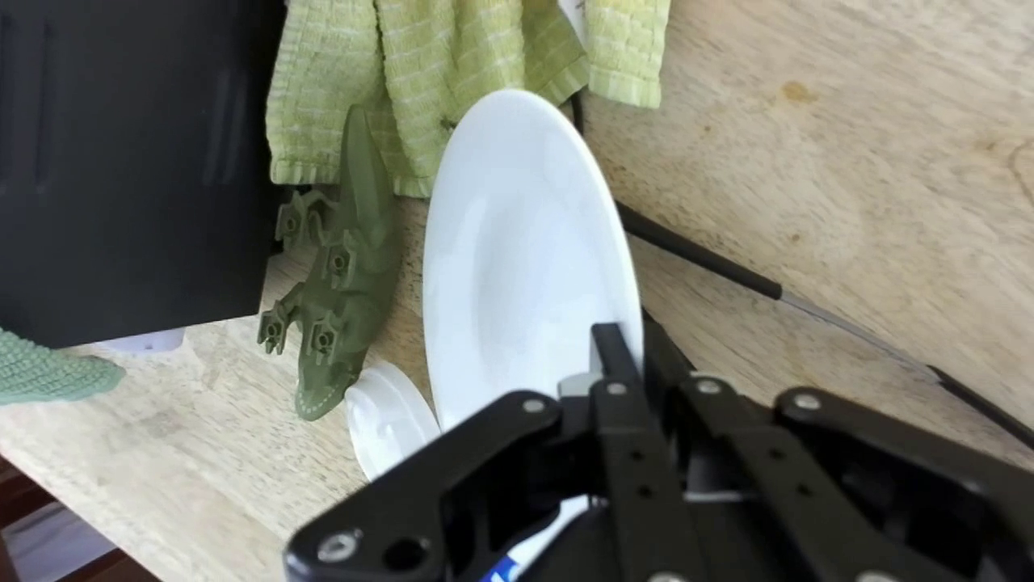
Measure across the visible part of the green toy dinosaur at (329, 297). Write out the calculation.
Physical size ≈ 16.9 cm
Edge pixels: (308, 420), (362, 109)
Size in pixels = √((362 − 308)² + (420 − 109)²) = 316 px
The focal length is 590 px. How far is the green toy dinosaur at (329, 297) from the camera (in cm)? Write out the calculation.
Depth = focal length × physical size / size in pixels = 590 × 16.9 / 316 = 31.6 cm
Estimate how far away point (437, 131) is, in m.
0.29
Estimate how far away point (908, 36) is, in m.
0.26
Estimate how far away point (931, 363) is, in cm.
27.2
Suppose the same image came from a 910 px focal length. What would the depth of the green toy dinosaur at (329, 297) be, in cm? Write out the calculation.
Depth = focal length × physical size / size in pixels = 910 × 16.9 / 316 = 48.7 cm
